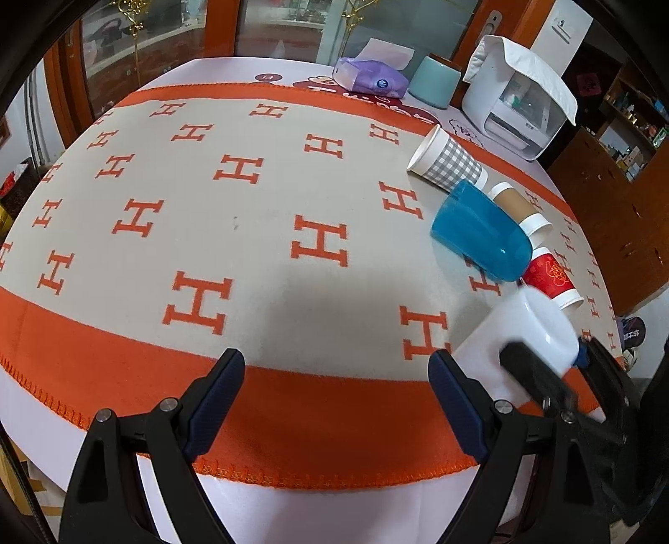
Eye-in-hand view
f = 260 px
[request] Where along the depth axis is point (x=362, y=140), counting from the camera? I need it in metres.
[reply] 0.306 meters
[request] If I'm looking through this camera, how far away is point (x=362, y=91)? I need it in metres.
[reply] 0.402 meters
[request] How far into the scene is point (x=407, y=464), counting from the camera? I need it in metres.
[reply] 0.141 meters
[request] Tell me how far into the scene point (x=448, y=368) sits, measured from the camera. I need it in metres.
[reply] 0.094 meters
